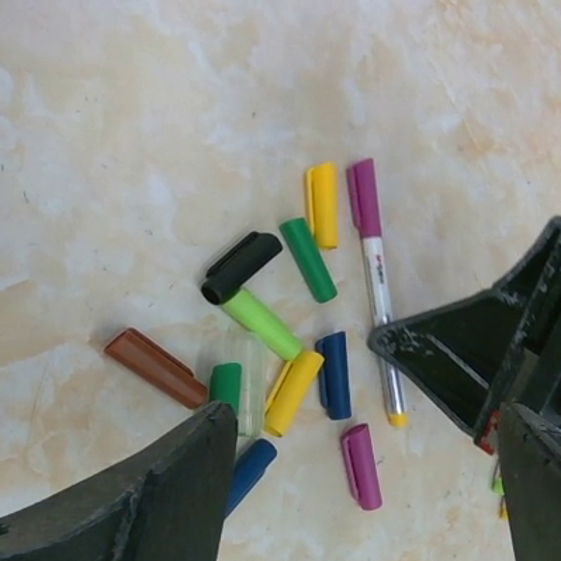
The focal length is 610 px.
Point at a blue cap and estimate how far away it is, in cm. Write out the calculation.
Pixel: (331, 345)
Edge pixels: (330, 335), (336, 419)
Size in pixels = √((336 − 330)² + (419 − 335)²) = 84 px
True size ≈ 4.0 cm
Distance = focal length × true size ÷ size in pixels = 610 × 4.0 ÷ 84 = 29.0 cm
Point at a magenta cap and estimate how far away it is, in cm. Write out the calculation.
Pixel: (356, 439)
Edge pixels: (353, 428), (369, 509)
Size in pixels = √((369 − 353)² + (509 − 428)²) = 83 px
True size ≈ 4.1 cm
Distance = focal length × true size ÷ size in pixels = 610 × 4.1 ÷ 83 = 30.1 cm
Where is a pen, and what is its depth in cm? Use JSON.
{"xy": [360, 175], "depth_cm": 31.5}
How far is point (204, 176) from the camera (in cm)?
25.6
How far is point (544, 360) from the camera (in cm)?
23.1
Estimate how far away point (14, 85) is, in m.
0.20
